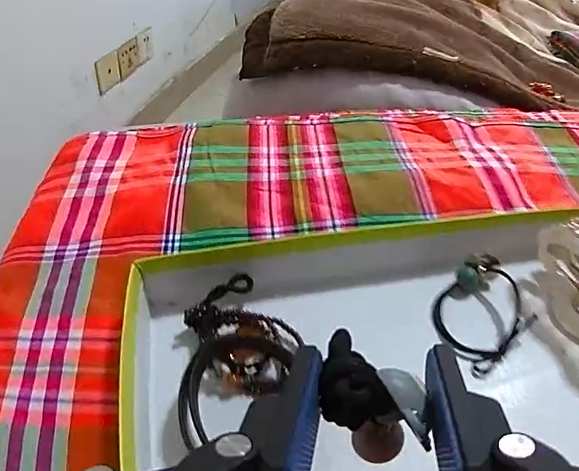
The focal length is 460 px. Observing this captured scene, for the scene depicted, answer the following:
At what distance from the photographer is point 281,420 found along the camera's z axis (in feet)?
0.292

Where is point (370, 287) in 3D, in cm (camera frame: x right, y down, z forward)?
(4.3, 2.8, 24.1)

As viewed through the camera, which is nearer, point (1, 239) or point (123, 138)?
point (123, 138)

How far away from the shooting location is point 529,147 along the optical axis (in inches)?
13.44

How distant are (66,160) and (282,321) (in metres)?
0.229

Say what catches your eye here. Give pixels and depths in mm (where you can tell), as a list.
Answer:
- yellow-green tray [128,362]: 182 mm
- brown blanket [453,28]: 512 mm
- bear keychain [361,388]: 111 mm
- green bead [468,276]: 233 mm
- black bracelet [229,358]

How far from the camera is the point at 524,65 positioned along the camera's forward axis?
55.6cm

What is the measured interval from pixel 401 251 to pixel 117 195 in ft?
0.626

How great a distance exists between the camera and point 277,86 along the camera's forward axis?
47.4 cm

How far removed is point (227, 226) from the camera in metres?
0.276

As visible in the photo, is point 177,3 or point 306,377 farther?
point 177,3

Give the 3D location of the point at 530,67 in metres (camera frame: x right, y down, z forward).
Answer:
(0.335, -0.246, 0.554)

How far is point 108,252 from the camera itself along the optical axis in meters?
0.261

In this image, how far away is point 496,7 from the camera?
2.374ft

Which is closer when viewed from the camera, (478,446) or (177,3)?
(478,446)

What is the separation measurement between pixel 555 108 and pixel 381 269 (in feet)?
1.200

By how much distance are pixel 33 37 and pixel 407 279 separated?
2.912ft

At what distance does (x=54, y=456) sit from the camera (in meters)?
0.174
